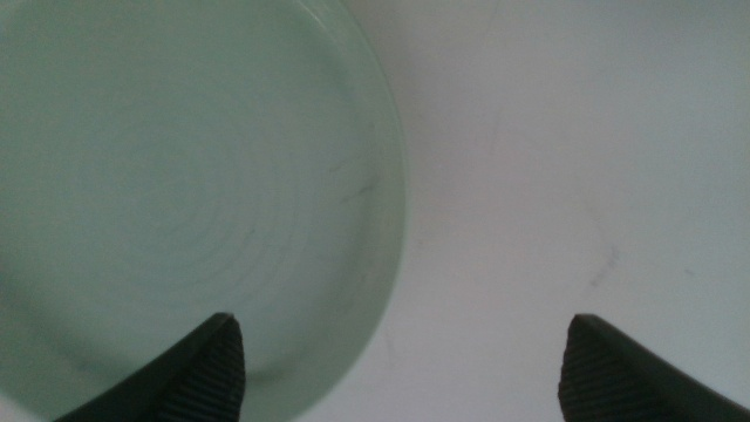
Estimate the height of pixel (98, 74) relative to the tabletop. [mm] ~0 mm
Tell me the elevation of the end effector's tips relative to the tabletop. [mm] ~71 mm
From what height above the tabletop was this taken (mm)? ~183 mm
